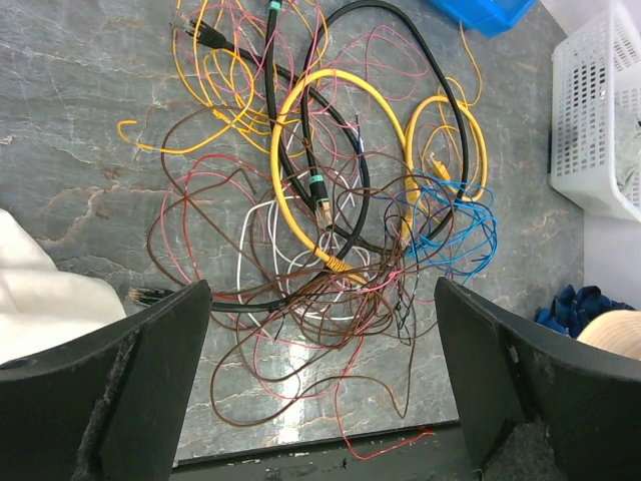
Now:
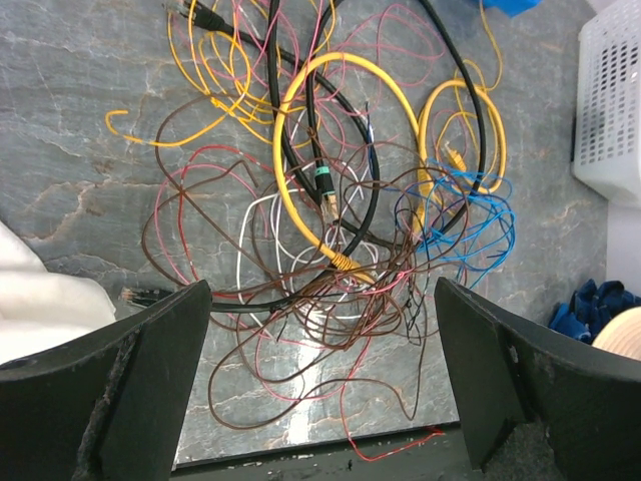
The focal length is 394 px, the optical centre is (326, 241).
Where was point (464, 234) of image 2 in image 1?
[448, 240]
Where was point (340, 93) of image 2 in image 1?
[332, 107]
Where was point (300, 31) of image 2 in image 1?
[295, 49]
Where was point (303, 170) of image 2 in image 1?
[299, 178]
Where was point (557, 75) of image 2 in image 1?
[533, 92]
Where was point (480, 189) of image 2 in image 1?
[463, 198]
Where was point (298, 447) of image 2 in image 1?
[295, 445]
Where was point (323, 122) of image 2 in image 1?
[316, 134]
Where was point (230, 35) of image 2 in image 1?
[232, 52]
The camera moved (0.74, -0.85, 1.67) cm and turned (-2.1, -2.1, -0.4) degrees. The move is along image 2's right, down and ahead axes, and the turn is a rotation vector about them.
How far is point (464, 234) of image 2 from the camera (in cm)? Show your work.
Same point in image 1: (448, 240)
Lens distortion: small
With the camera's turn undone = (448, 240) rotated by (2.1, 2.1, 0.4) degrees = (464, 226)
Parallax in y = 226 − 234 = -8 px, too small to triangulate
Estimated depth ≈ 45.5 cm
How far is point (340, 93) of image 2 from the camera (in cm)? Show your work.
Same point in image 1: (332, 107)
Lens distortion: small
With the camera's turn undone = (332, 107) rotated by (2.1, 2.1, 0.4) degrees = (348, 91)
Parallax in x = 348 − 340 = 8 px, too small to triangulate
Estimated depth ≈ 33.7 cm
